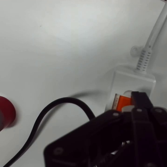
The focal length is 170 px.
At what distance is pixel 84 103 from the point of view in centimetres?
23.5

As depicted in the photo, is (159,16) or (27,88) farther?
(27,88)

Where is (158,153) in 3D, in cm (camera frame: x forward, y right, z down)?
(7.2, 3.3, 3.1)

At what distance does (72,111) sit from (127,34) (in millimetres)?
134

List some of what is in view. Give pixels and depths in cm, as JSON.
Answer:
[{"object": "long white power strip", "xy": [127, 81], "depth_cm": 18.7}]

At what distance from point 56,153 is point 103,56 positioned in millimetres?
162

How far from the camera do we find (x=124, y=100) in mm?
190

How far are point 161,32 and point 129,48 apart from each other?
0.044 metres

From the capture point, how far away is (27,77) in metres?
0.262

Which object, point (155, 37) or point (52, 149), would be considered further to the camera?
point (155, 37)

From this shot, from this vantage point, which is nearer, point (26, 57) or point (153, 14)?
point (153, 14)

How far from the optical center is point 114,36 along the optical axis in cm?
21.5

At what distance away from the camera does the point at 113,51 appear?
0.723 feet

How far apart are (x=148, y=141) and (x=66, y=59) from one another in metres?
0.178

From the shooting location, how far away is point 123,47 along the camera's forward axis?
0.216 m

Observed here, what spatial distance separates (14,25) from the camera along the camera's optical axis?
0.808 ft

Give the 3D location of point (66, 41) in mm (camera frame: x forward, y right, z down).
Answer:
(234, -23, -56)

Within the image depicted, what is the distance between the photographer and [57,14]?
22.7 centimetres
